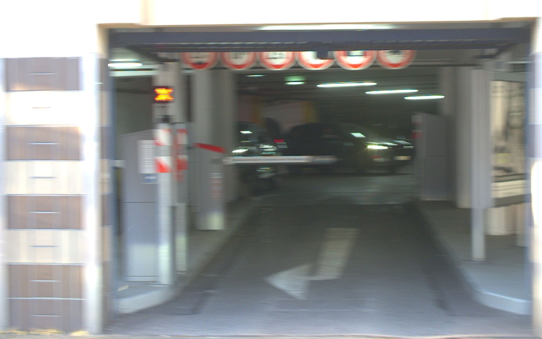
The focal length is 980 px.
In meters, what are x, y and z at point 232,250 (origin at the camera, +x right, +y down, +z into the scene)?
(-0.47, 0.97, 11.81)

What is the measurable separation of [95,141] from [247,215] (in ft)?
24.7

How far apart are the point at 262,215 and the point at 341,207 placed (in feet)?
5.27

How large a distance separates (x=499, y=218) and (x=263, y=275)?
3.23 meters

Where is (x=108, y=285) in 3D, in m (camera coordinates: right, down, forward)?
(-1.20, 0.85, 7.25)

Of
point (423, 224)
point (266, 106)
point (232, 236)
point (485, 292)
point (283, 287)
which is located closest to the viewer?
point (485, 292)

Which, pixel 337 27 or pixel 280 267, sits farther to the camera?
pixel 280 267

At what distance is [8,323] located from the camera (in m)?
7.21

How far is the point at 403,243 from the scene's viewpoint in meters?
12.2

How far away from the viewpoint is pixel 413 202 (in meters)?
17.4

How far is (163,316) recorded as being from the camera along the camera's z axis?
8.05 metres

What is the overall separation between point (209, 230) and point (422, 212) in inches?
170

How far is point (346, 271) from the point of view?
10310 millimetres

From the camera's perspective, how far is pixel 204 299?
8.75 meters

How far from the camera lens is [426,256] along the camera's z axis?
1124cm

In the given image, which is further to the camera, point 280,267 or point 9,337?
point 280,267

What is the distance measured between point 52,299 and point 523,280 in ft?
14.1

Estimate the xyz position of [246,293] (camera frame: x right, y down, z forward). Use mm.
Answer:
(-232, 1134, 9034)

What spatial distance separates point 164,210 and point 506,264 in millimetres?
3530

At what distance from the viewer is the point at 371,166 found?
2947 centimetres

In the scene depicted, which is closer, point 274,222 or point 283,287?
point 283,287

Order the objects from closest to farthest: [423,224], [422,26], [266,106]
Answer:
[422,26] → [423,224] → [266,106]

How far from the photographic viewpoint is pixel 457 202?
15.8 m
